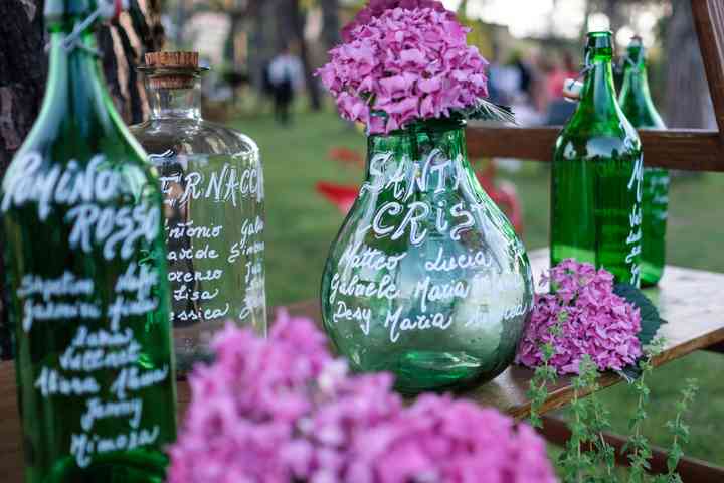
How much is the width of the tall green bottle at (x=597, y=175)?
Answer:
11 centimeters.
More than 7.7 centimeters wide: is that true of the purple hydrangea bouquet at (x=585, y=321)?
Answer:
Yep.
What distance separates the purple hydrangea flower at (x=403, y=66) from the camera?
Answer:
117 centimeters.
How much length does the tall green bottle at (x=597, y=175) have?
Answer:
29 centimeters.
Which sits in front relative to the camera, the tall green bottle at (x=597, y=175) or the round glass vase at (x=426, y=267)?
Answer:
The round glass vase.
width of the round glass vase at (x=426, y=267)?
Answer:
21 centimeters.
